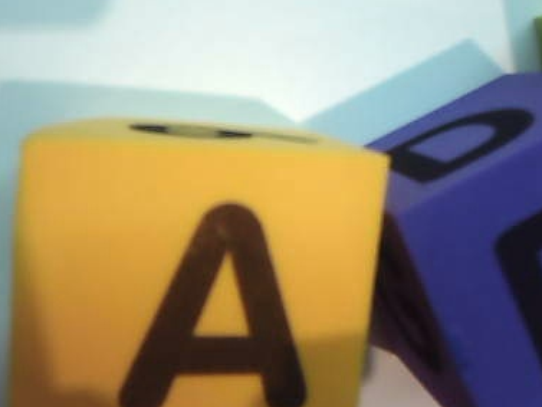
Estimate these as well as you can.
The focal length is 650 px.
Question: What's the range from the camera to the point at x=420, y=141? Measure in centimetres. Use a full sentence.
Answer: Relative to the camera, the point at x=420, y=141 sits at a depth of 13 cm.

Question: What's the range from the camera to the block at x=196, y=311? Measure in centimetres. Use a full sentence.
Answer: Relative to the camera, the block at x=196, y=311 sits at a depth of 9 cm.

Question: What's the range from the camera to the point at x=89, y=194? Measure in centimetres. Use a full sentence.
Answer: Relative to the camera, the point at x=89, y=194 sits at a depth of 9 cm.

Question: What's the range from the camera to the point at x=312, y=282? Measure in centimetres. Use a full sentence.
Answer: Relative to the camera, the point at x=312, y=282 sits at a depth of 9 cm.

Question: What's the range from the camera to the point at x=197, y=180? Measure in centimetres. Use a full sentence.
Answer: Relative to the camera, the point at x=197, y=180 sits at a depth of 9 cm.

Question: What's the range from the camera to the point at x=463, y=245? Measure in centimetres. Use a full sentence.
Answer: Relative to the camera, the point at x=463, y=245 sits at a depth of 10 cm.

